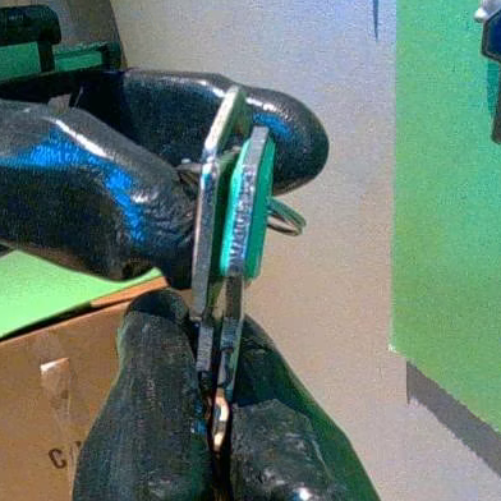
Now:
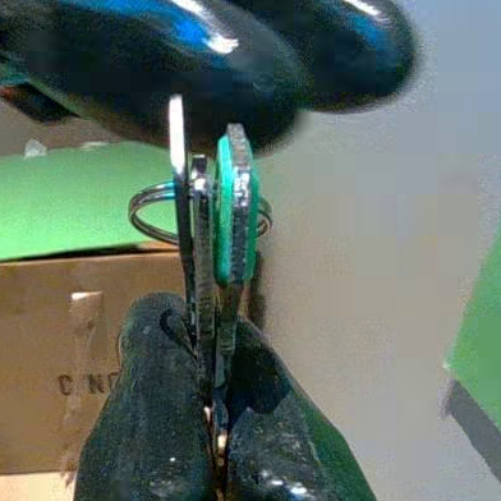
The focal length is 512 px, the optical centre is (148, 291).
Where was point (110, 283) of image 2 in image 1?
[73, 347]
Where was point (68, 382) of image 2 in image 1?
[59, 455]
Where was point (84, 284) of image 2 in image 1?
[49, 354]
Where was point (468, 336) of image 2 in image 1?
[401, 315]
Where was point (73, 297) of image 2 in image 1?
[42, 369]
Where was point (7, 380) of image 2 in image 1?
out of view
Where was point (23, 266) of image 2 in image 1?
out of view
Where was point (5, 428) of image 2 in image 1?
out of view
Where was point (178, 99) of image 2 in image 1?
moved
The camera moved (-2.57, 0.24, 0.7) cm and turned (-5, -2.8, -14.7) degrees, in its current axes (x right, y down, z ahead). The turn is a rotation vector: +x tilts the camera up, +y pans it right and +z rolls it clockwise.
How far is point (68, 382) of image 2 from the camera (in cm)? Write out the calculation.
Same point in image 1: (59, 455)
Lens distortion: small
Without the rotation = (59, 455) rotated by (5, 2.8, 14.7) degrees = (54, 383)
Parallax in x = 54 − 68 = -14 px
Pixels from centre = 54 − 148 = -94 px
Depth = (focal length × move right − pixels from centre × move ahead) / parallax = (512 × (-2.57) − (-94) × 0.7) / (-14) = (-1315.84 − (-65.8)) / (-14) = -1250.04 / (-14) = 89.3 cm
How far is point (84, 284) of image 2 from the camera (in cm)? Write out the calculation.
Same point in image 1: (49, 354)
Lens distortion: small
Without the rotation = (49, 354) rotated by (5, 2.8, 14.7) degrees = (68, 286)
Parallax in x = 68 − 84 = -16 px
Pixels from centre = 68 − 148 = -80 px
Depth = (focal length × move right − pixels from centre × move ahead) / parallax = (512 × (-2.57) − (-80) × 0.7) / (-16) = (-1315.84 − (-56)) / (-16) = -1259.84 / (-16) = 78.7 cm
